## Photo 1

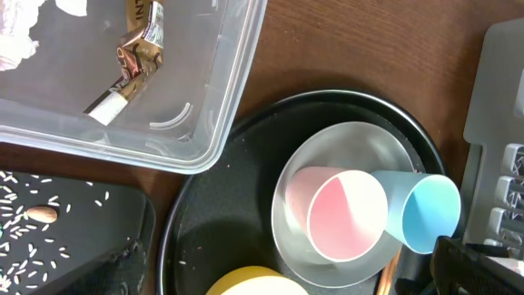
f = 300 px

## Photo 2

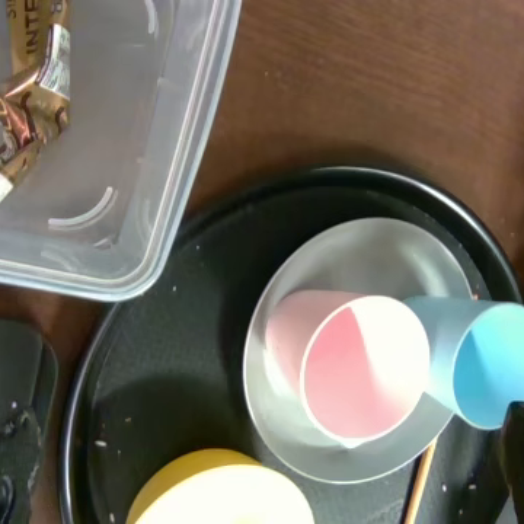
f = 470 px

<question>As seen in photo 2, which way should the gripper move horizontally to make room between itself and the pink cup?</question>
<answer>Left</answer>
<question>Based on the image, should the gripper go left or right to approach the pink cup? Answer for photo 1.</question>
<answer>Right</answer>
